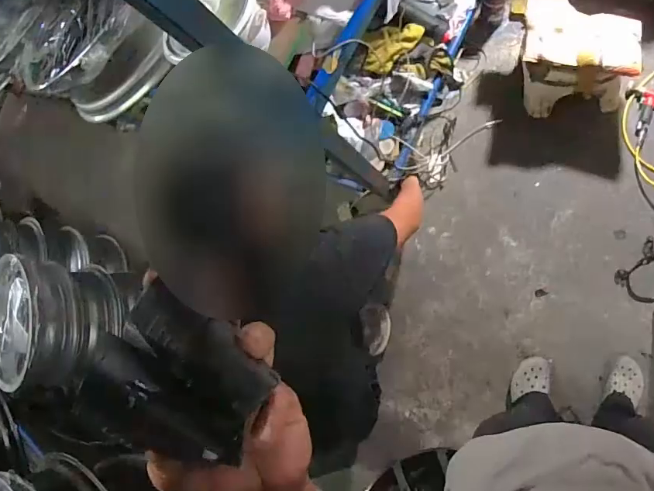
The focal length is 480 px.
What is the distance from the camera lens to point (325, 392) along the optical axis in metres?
0.977

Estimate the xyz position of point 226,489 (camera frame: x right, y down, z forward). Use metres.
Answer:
(-0.075, 0.150, 0.275)

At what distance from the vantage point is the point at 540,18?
1.053 meters

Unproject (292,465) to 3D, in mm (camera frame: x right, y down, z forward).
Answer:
(-30, 143, 294)

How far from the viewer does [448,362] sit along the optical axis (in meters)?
1.247

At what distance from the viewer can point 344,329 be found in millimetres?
976

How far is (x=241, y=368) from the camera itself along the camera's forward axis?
9.55 inches

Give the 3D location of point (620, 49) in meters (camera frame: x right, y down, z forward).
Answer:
(0.688, -0.528, 0.961)

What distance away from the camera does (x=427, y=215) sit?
4.449ft

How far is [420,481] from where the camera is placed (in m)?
1.085

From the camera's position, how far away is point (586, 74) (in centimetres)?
104.4

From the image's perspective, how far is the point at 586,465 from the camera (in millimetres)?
413
